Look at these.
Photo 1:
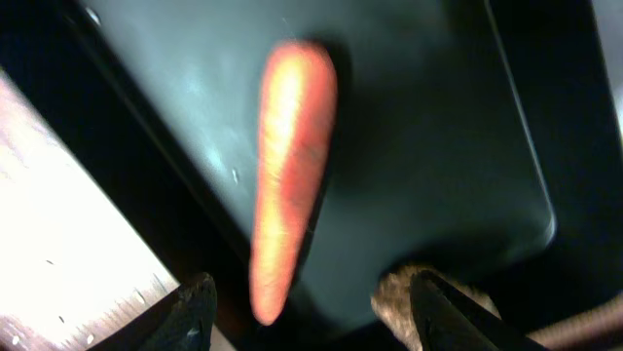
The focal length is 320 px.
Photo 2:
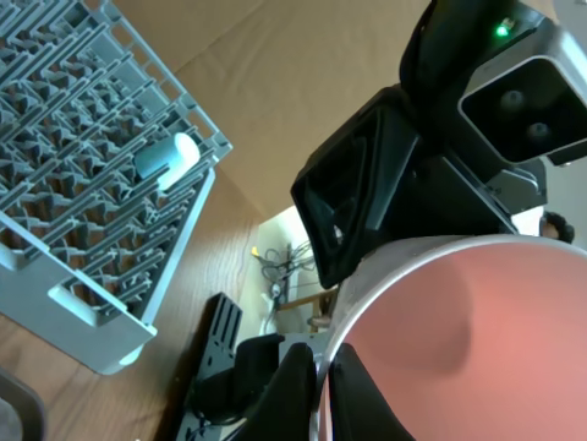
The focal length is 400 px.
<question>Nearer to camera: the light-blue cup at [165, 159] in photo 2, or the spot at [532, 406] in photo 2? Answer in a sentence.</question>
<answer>When the light-blue cup at [165, 159] in photo 2 and the spot at [532, 406] in photo 2 are compared by distance to the camera, the closer is the spot at [532, 406] in photo 2.</answer>
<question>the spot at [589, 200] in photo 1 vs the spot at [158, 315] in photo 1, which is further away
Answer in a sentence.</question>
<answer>Of the spot at [589, 200] in photo 1 and the spot at [158, 315] in photo 1, the camera is farther from the spot at [589, 200] in photo 1.</answer>
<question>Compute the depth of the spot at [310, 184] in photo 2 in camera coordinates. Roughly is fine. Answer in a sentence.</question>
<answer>The estimated depth of the spot at [310, 184] in photo 2 from the camera is 0.19 metres.</answer>
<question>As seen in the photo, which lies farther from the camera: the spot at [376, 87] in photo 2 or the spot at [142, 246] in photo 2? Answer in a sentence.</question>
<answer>Depth comparison of the spot at [376, 87] in photo 2 and the spot at [142, 246] in photo 2: the farther is the spot at [376, 87] in photo 2.</answer>
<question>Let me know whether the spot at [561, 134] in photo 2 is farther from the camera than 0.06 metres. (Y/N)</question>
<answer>Y</answer>
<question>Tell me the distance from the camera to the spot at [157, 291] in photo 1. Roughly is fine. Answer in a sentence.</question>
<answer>The distance between the lens and the spot at [157, 291] in photo 1 is 0.19 metres.</answer>
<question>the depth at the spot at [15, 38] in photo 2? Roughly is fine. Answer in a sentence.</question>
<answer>The estimated depth of the spot at [15, 38] in photo 2 from the camera is 0.59 metres.</answer>
